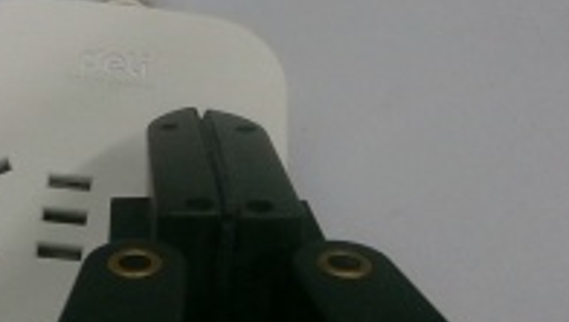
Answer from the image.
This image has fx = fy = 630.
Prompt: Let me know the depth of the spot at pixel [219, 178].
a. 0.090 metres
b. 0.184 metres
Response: a

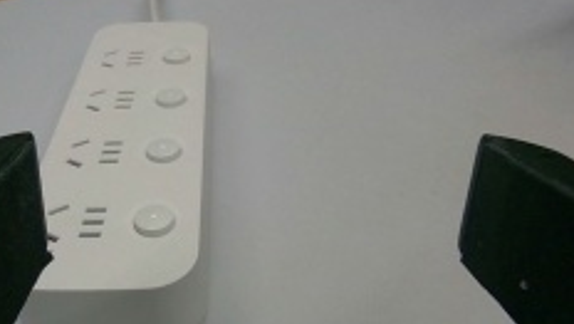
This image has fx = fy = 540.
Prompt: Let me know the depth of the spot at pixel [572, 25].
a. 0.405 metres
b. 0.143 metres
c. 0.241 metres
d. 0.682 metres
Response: a

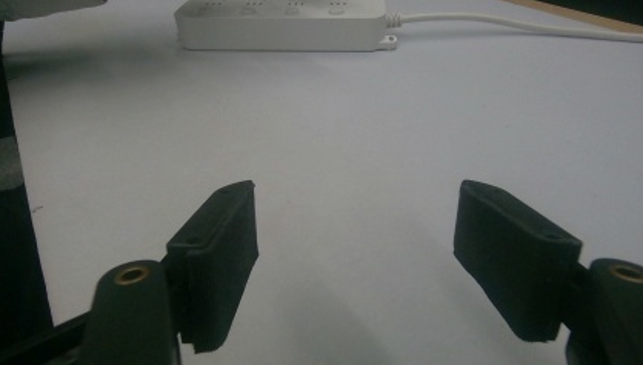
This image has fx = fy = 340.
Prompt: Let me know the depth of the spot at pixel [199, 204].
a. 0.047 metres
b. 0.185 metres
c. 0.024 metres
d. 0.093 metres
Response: b

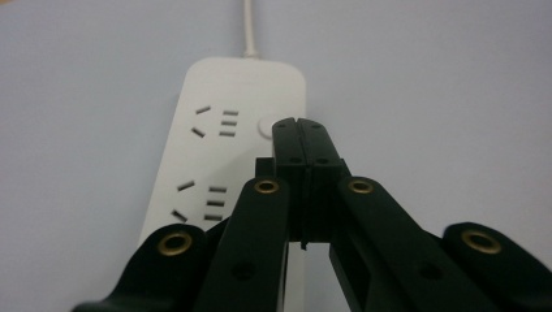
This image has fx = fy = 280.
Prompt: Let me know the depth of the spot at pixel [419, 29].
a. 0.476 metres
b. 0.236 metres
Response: b

